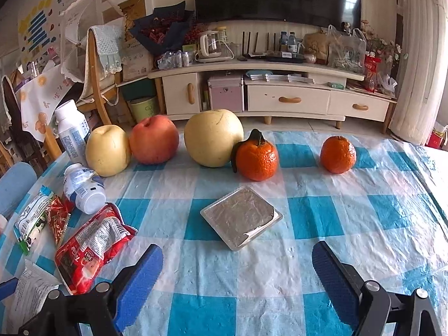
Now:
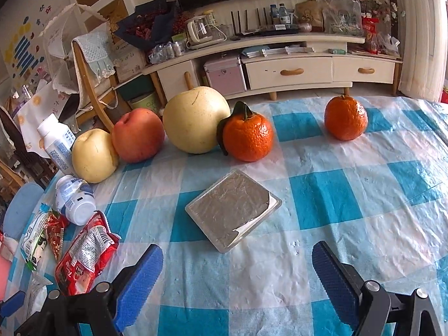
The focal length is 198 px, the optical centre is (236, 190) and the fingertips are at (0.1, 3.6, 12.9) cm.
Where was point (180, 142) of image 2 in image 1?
[198, 155]
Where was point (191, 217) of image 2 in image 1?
[206, 220]
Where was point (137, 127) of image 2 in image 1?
[158, 133]
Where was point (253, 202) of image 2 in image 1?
[260, 213]
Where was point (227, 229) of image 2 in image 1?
[239, 232]
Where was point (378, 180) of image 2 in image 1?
[358, 207]
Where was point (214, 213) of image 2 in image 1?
[227, 218]
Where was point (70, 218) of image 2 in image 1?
[80, 205]
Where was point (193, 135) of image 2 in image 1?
[212, 151]
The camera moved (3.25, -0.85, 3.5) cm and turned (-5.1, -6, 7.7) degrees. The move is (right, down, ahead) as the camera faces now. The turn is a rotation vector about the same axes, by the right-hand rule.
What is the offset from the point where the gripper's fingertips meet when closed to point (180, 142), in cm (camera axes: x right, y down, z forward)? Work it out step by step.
Match in image 1: (198, 155)
Lens distortion: small
Without the rotation = (198, 155) rotated by (5.1, 6, -7.7) degrees = (213, 141)
Disparity in x = 213 − 180 = 33 px
Pixels from centre = 213 − 236 = -23 px
Depth = (focal length × move right − pixels from centre × move ahead) ÷ disparity = (198 × 3.25 − (-23) × 3.5) ÷ 33 = (643.5 − (-80.5)) ÷ 33 = 724 ÷ 33 = 21.9 cm
Right of the camera ≈ -6.6 cm
Down from the camera ≈ -5.6 cm
From the fingertips = (right, down, depth) − fingertips = (-6.6, -5.6, 21.9) − (0.1, 3.6, 12.9) = (-6.7, -9.2, 9.0) cm
Between the fingers? no
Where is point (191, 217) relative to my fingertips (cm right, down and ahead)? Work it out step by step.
Match in image 1: (206, 220)
Lens distortion: small
Without the rotation = (206, 220) rotated by (5.1, 6, -7.7) degrees = (230, 204)
Disparity in x = 230 − 191 = 39 px
Pixels from centre = 230 − 236 = -6 px
Depth = (focal length × move right − pixels from centre × move ahead) ÷ disparity = (198 × 3.25 − (-6) × 3.5) ÷ 39 = (643.5 − (-21)) ÷ 39 = 664.5 ÷ 39 = 17.0 cm
Right of the camera = (x − centre x) × depth ÷ focal length = (191 − 236) × 17.0 ÷ 198 = -3.9 cm
Down from the camera = (y − centre y) × depth ÷ focal length = (217 − 190) × 17.0 ÷ 198 = 2.3 cm
From the fingertips = (right, down, depth) − fingertips = (-3.9, 2.3, 17.0) − (0.1, 3.6, 12.9) = (-4.0, -1.3, 4.1) cm
Between the fingers? no
